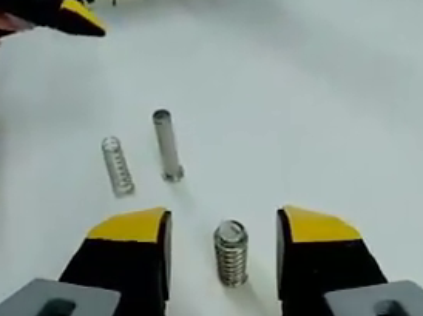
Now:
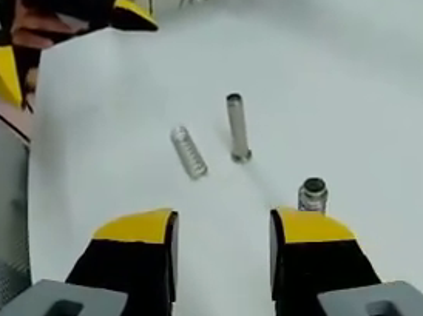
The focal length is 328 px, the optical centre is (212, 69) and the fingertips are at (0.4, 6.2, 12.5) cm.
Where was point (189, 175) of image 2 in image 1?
[114, 193]
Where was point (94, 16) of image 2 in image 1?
[41, 17]
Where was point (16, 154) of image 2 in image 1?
out of view
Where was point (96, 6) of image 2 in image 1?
[43, 7]
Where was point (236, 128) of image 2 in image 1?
[166, 147]
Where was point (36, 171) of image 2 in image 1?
out of view
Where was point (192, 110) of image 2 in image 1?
[131, 118]
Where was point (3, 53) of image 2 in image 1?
out of view
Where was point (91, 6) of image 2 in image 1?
[39, 7]
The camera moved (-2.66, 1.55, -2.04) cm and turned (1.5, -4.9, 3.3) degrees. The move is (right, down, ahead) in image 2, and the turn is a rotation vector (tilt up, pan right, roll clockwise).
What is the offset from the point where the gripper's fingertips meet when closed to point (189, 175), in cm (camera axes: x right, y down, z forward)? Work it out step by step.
Same point in image 1: (114, 193)
Lens distortion: too large to triangulate
Depth: about 25.0 cm
Right of the camera: about -1.9 cm
Down from the camera: about 8.5 cm
From the fingertips = (right, down, depth) - fingertips = (-1.9, 8.5, 25.0) - (0.4, 6.2, 12.5) = (-2.3, 2.3, 12.5) cm
If I closed now, would that point be between the fingertips? no
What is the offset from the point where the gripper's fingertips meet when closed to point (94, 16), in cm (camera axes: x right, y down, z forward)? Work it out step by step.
Same point in image 1: (41, 17)
Lens distortion: too large to triangulate
Depth: about 26.8 cm
Right of the camera: about -10.2 cm
Down from the camera: about -4.6 cm
From the fingertips = (right, down, depth) - fingertips = (-10.2, -4.6, 26.8) - (0.4, 6.2, 12.5) = (-10.6, -10.8, 14.3) cm
If I closed now, would that point be between the fingertips? no
